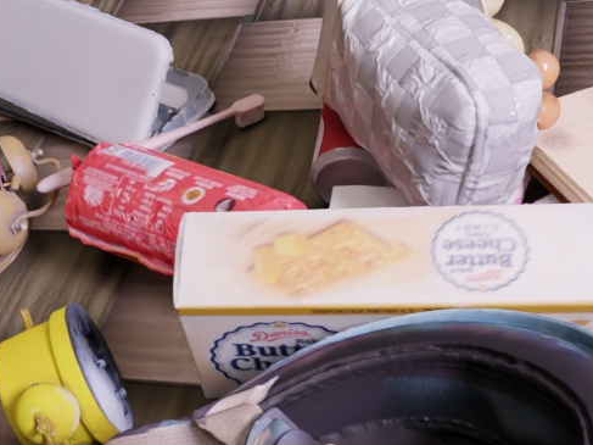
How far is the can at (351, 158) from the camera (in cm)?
73.5
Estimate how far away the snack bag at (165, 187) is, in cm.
70.7
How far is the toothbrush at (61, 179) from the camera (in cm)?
78.8
